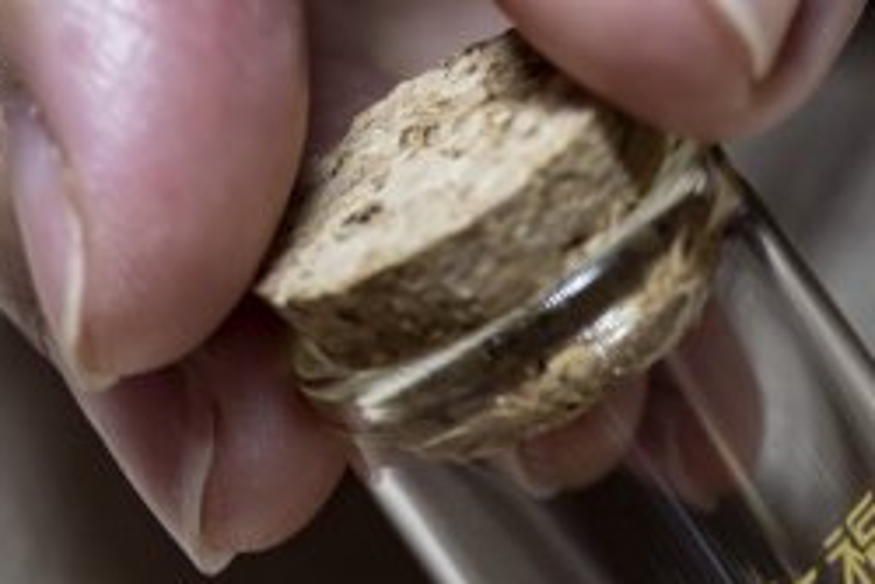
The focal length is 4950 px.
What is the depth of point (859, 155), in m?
0.28
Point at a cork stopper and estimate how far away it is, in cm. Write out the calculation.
Pixel: (484, 246)
Edges: (260, 281), (698, 232)
Apparent size = √((698 − 260)² + (281 − 232)²) = 441 px
Actual size ≈ 1.8 cm
Depth = focal length × actual size / apparent size = 4950 × 1.8 / 441 = 20.2 cm
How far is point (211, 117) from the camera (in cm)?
21.4
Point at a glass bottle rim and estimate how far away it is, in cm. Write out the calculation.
Pixel: (540, 326)
Edges: (351, 435), (743, 197)
Apparent size = √((743 − 351)² + (435 − 197)²) = 459 px
Actual size ≈ 1.9 cm
Depth = focal length × actual size / apparent size = 4950 × 1.9 / 459 = 20.5 cm
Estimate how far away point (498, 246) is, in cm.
20.4
